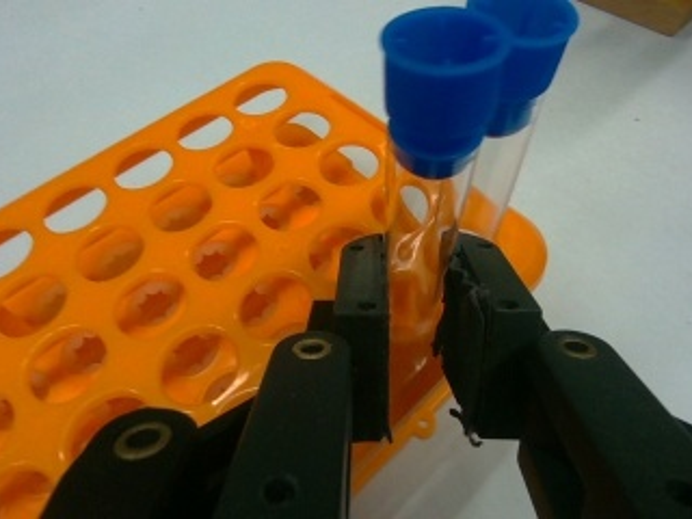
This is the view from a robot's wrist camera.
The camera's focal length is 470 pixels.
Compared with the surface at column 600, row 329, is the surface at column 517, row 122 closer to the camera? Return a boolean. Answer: True
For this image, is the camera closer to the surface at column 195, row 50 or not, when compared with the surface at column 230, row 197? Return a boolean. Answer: False
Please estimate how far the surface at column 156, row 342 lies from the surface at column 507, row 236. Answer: Roughly 9.2 centimetres
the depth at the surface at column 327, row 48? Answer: Roughly 25.8 centimetres
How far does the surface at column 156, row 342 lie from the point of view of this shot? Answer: Roughly 11.5 centimetres
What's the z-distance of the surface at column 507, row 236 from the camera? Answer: Roughly 12.3 centimetres
